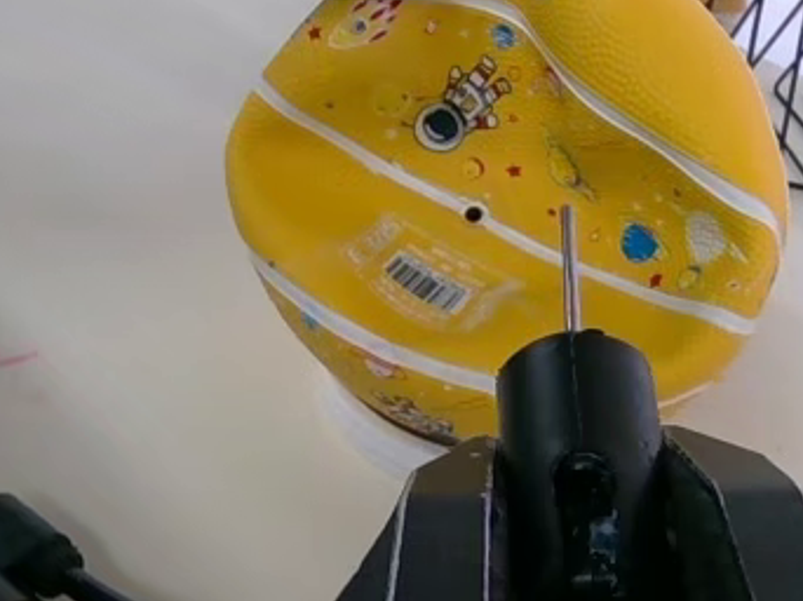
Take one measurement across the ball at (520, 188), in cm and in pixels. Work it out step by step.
True span ≈ 15.1 cm
Edges: (303, 345), (730, 38)
Span in pixels = sqrt((730 - 303)^2 + (345 - 38)^2) = 526 px
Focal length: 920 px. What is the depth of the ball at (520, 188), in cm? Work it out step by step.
Distance = focal length * true span / span in pixels = 920 * 15.1 / 526 = 26.4 cm
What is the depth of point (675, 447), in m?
0.091
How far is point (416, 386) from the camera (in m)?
0.260
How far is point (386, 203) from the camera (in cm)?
29.1
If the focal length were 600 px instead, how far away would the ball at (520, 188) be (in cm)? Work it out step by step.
Distance = focal length * true span / span in pixels = 600 * 15.1 / 526 = 17.2 cm
